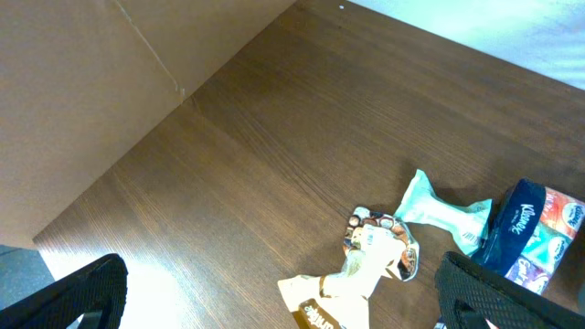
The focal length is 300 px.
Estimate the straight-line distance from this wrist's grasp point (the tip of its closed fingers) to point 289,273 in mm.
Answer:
363

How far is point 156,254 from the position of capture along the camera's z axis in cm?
48.5

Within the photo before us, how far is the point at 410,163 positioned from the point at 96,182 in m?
0.583

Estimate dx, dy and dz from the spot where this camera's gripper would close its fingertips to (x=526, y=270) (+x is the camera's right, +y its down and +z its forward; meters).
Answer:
(0.264, 0.085, 0.237)

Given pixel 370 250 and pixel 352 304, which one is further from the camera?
pixel 370 250

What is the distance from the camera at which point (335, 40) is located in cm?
63.2

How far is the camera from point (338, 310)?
1.196 ft

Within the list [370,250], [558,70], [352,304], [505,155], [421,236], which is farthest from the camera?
[558,70]

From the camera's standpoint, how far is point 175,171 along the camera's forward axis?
553 mm

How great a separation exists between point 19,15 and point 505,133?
0.698 meters

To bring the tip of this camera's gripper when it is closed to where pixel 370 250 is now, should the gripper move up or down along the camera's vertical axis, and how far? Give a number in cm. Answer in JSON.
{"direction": "down", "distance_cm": 8.2}

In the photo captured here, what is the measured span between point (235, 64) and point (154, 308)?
0.493m

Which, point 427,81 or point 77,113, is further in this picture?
point 427,81

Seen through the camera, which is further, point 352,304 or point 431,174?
point 431,174

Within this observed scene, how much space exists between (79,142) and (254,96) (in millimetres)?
322

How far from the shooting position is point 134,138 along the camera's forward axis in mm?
588

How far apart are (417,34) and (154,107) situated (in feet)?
1.800

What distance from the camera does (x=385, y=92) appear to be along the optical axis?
0.550 meters

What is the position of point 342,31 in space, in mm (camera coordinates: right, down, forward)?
(107, -290, 642)

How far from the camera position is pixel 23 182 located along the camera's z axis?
475 millimetres

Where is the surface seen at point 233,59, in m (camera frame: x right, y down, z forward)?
(-0.133, -0.235, 0.661)

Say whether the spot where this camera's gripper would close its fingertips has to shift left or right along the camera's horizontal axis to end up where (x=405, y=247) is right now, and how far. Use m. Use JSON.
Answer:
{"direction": "right", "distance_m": 0.146}

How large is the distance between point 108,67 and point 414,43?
0.561 m

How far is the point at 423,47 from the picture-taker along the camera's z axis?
0.582 metres

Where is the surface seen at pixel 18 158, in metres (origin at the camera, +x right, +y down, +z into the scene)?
(-0.420, -0.010, 0.450)

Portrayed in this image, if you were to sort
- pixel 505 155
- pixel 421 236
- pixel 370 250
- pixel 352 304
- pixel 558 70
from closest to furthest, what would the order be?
pixel 352 304 → pixel 370 250 → pixel 421 236 → pixel 505 155 → pixel 558 70

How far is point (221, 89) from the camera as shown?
0.626 m
